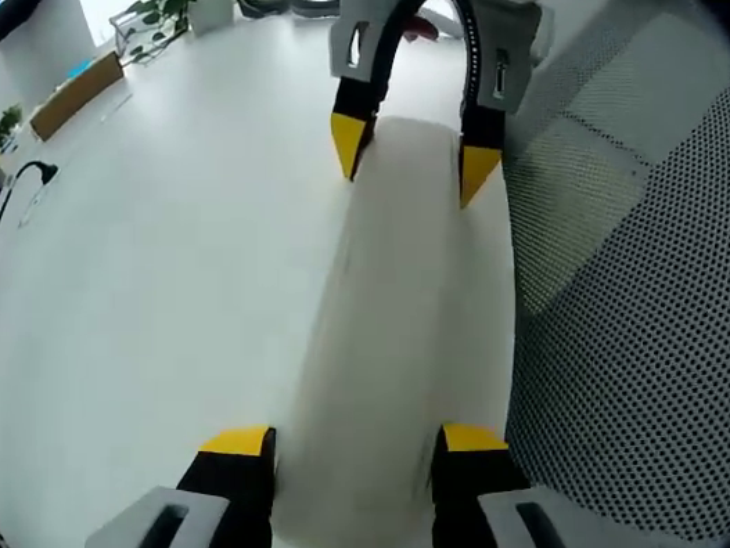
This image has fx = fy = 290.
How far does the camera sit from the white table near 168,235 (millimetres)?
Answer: 167 millimetres
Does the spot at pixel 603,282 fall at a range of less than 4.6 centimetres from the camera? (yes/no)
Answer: no
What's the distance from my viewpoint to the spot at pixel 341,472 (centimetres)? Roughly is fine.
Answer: 8 centimetres
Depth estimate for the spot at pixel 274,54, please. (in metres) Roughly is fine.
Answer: 0.33 metres
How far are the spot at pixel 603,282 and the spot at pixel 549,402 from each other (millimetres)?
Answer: 67 millimetres
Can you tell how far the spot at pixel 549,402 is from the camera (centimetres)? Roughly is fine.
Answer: 12 centimetres
